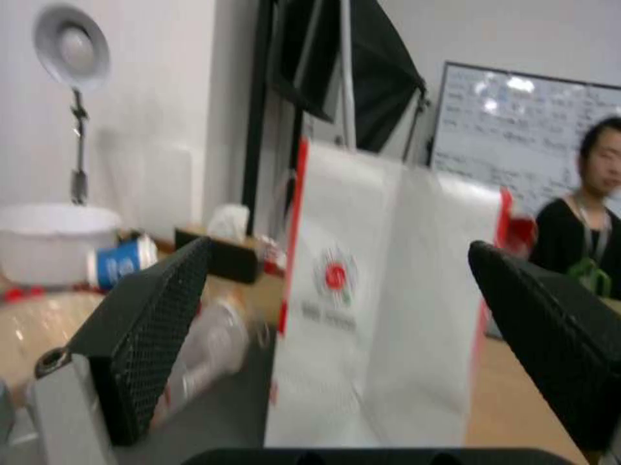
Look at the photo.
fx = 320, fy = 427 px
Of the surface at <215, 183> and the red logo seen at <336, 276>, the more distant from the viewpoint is the surface at <215, 183>.
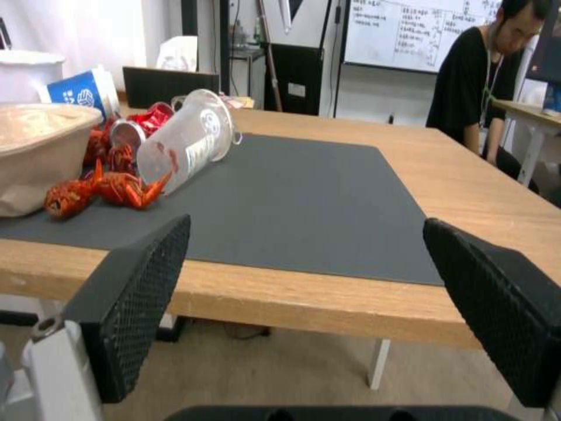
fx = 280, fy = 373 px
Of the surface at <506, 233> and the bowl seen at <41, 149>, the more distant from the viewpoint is the surface at <506, 233>.
